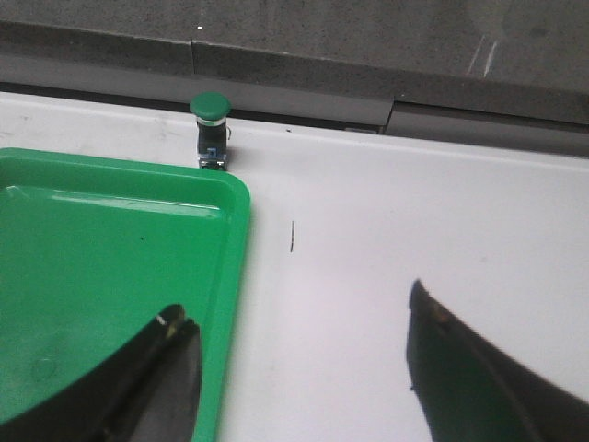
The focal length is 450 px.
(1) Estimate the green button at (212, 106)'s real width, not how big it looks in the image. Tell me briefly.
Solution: Something like 3.8 centimeters.
